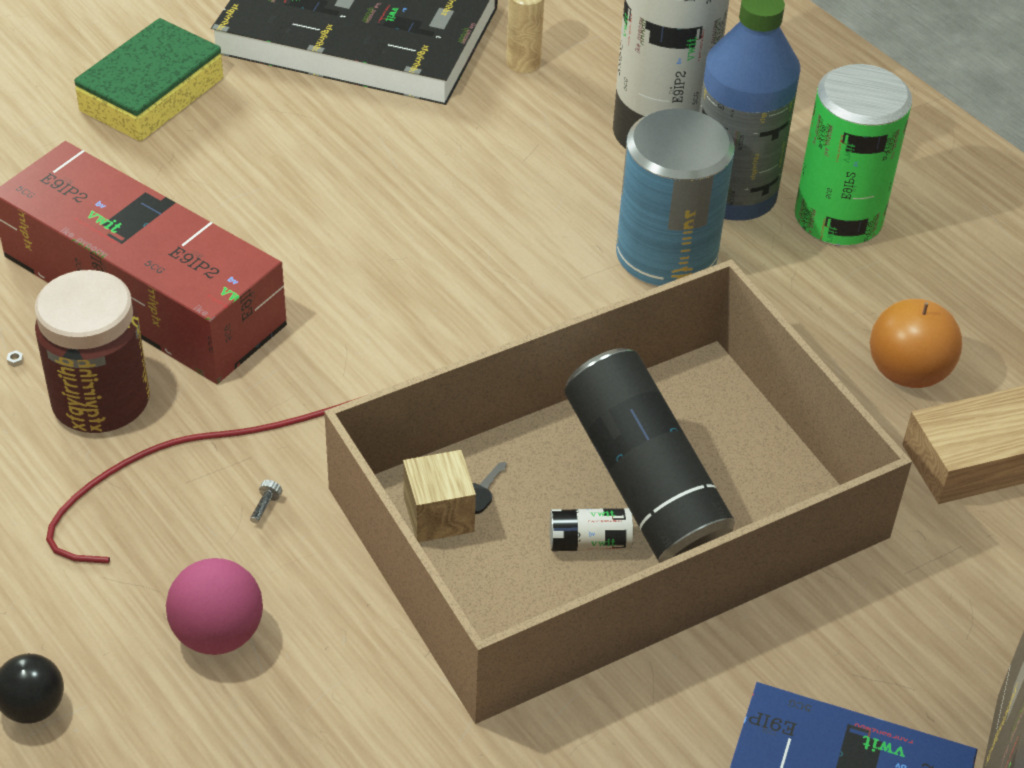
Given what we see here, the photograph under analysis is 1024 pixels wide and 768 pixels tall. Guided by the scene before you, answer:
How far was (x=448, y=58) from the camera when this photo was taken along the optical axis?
1.497 metres

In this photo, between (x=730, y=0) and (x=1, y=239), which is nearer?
(x=1, y=239)

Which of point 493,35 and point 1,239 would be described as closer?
point 1,239

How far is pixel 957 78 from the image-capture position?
2.607 metres

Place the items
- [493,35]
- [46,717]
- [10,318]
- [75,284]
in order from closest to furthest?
[46,717] < [75,284] < [10,318] < [493,35]

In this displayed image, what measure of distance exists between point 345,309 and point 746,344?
11.06 inches

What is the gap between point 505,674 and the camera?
1.091 metres

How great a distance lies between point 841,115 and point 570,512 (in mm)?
352

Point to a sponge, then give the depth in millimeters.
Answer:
(149, 79), 1456 millimeters

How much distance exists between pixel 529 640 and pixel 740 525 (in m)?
0.201

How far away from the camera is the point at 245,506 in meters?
1.217

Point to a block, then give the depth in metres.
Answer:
(439, 496), 1.172 metres

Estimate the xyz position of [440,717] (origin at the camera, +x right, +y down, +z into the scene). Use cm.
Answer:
(-4.2, 19.5, 111.5)

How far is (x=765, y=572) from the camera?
1165mm

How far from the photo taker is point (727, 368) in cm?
131.0

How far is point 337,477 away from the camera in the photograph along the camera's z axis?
1.200 m

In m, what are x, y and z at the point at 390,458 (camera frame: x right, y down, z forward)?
(-0.078, 0.048, 1.231)

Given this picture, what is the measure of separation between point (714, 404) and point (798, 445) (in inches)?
2.51

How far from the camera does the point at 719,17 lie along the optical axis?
4.522ft
